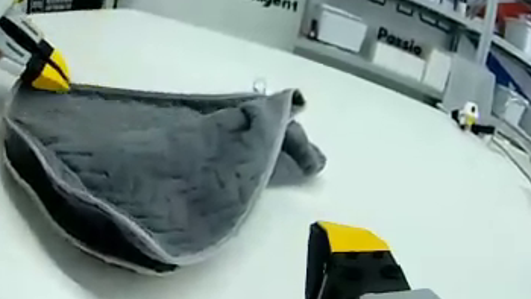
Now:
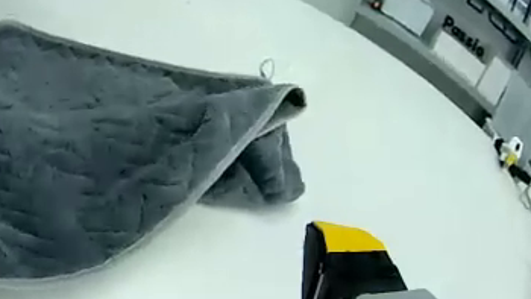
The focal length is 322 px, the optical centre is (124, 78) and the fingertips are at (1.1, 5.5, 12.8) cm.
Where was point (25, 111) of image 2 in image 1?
[105, 136]
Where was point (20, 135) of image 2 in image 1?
[114, 155]
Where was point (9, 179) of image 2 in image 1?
[113, 195]
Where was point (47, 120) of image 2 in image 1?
[130, 140]
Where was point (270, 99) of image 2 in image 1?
[282, 100]
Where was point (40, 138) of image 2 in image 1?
[130, 155]
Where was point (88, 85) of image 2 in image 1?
[129, 116]
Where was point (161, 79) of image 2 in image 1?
[181, 106]
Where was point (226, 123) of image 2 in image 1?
[267, 117]
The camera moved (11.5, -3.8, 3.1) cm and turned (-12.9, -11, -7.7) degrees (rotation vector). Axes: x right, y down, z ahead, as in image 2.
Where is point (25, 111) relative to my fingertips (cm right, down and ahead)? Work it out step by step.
In image 1: (105, 136)
Lens distortion: small
Without the rotation = (105, 136) rotated by (12.9, 11, 7.7) degrees = (164, 64)
Parallax in x = 164 - 25 = 139 px
Pixels from centre = 164 - 124 = 40 px
Depth = (focal length × move right - pixels from centre × move ahead) / parallax = (322 × 11.5 - 40 × 3.1) / 139 = (3703 - 124) / 139 = 3579 / 139 = 25.7 cm
Right of the camera ≈ -8.3 cm
Down from the camera ≈ 2.8 cm
Offset = (right, down, depth) - fingertips = (-8.3, 2.8, 25.7) - (1.1, 5.5, 12.8) = (-9.4, -2.7, 12.9) cm
Would closing now pinch that exact spot? no
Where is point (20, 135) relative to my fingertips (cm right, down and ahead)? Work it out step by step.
In image 1: (114, 155)
Lens distortion: small
Without the rotation = (114, 155) rotated by (12.9, 11, 7.7) degrees = (170, 84)
Parallax in x = 170 - 20 = 150 px
Pixels from centre = 170 - 124 = 46 px
Depth = (focal length × move right - pixels from centre × move ahead) / parallax = (322 × 11.5 - 46 × 3.1) / 150 = (3703 - 142.6) / 150 = 3560.4 / 150 = 23.7 cm
Right of the camera ≈ -8.0 cm
Down from the camera ≈ 4.4 cm
Offset = (right, down, depth) - fingertips = (-8.0, 4.4, 23.7) - (1.1, 5.5, 12.8) = (-9.1, -1.1, 10.9) cm
Would closing now pinch that exact spot? no
